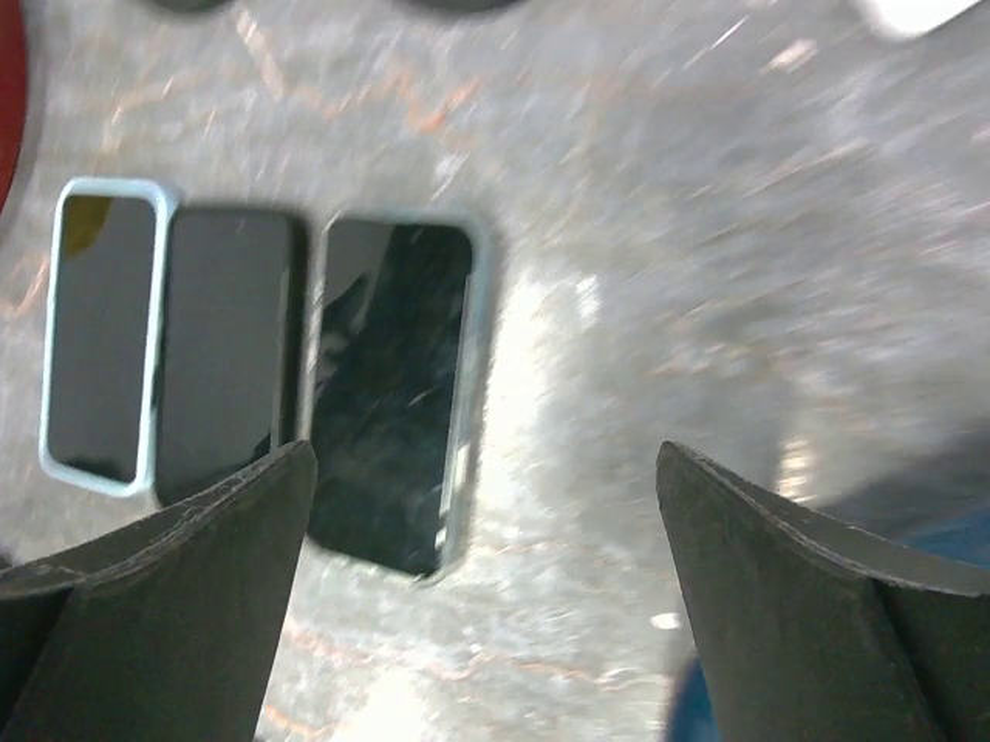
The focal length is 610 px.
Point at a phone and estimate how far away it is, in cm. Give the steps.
Location: (112, 220)
Opposite edges: (91, 488), (118, 180)
Size in pixels = sqrt((118 - 91)^2 + (488 - 180)^2) = 309 px
True size ≈ 15.6 cm
Depth = focal length * true size / size in pixels = 610 * 15.6 / 309 = 30.8 cm
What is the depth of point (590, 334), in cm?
22.8
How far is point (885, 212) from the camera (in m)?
0.194
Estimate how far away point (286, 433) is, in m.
0.265
